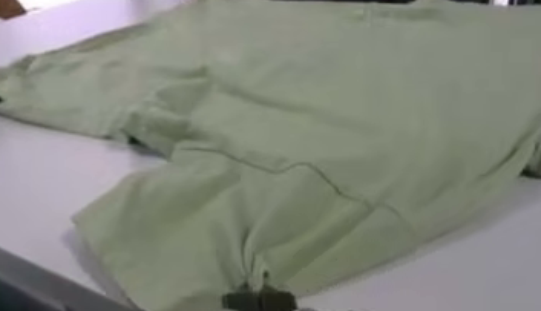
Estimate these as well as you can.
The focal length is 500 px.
I'd like the distance from the camera to point (285, 75).
450 millimetres
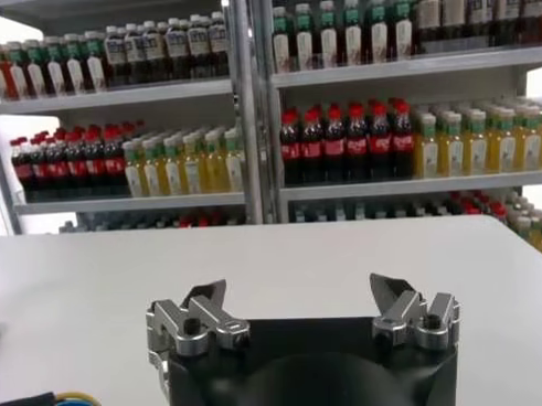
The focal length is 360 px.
I'd like the distance from the camera to point (99, 68).
1222 millimetres
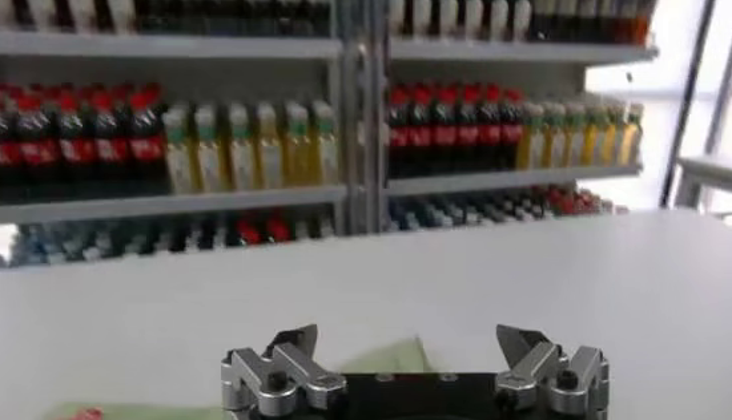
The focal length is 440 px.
I'd like the distance from the camera to point (688, 258).
603 millimetres
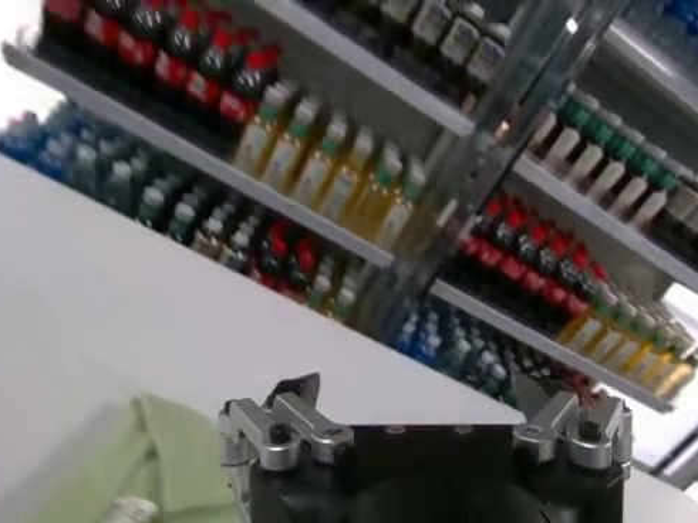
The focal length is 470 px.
I'd like the distance from the camera to point (162, 286).
504 millimetres
